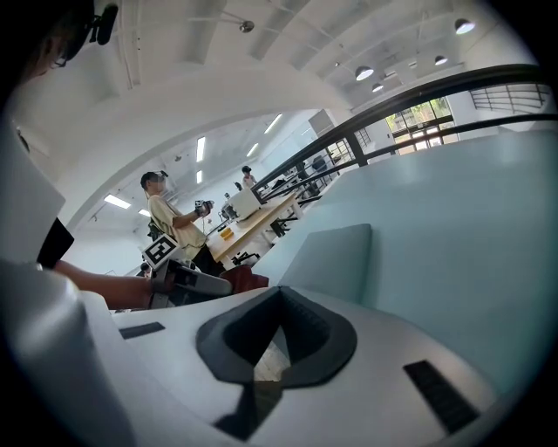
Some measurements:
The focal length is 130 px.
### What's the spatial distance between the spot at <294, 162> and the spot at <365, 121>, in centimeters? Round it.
61

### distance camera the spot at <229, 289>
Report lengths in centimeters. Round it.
19

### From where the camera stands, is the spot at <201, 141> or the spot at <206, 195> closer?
spot at <201, 141>

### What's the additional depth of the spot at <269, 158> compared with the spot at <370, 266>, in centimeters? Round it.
560

